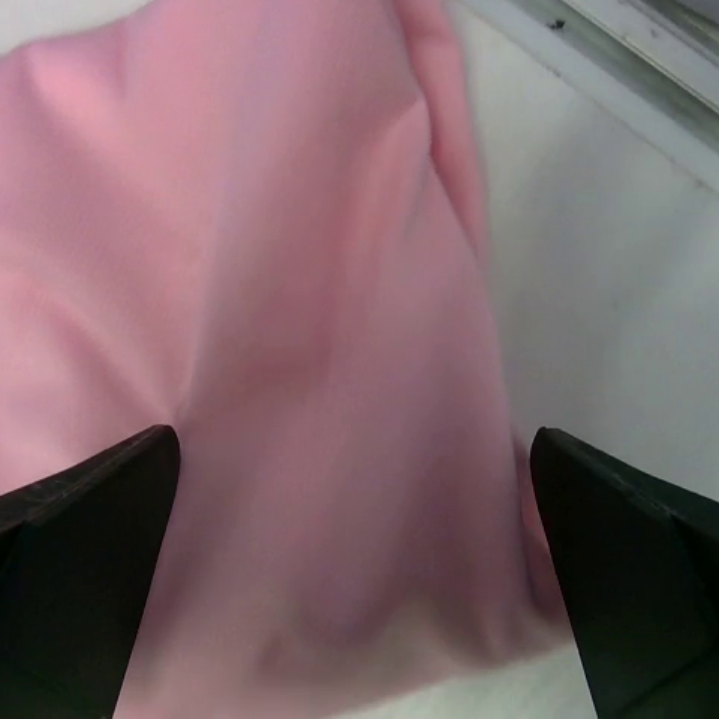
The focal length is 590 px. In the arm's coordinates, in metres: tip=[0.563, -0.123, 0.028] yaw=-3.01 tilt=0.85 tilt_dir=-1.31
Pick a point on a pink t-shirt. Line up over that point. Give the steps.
Pink t-shirt: pixel (255, 300)
Spot straight below the gripper: (345, 429)
Offset right in the image ≈ -0.024 m
Offset up in the image ≈ 0.033 m
Image right, in the arm's axes = (cos(yaw), sin(yaw)) = (cos(-3.01), sin(-3.01)) = (-0.991, -0.131)
Image up, in the arm's axes = (-sin(yaw), cos(yaw)) = (0.131, -0.991)
Move = offset right × image right + offset up × image up = -0.024 × (-0.991, -0.131) + 0.033 × (0.131, -0.991) = (0.028, -0.030) m
New position = tip + move = (0.563, -0.123) + (0.028, -0.030) = (0.591, -0.153) m
Length of the move = √(0.028² + (-0.030)²) = 0.041 m
Lined up before the move (within 0.02 m)? 0.041 ≥ 0.02, so no
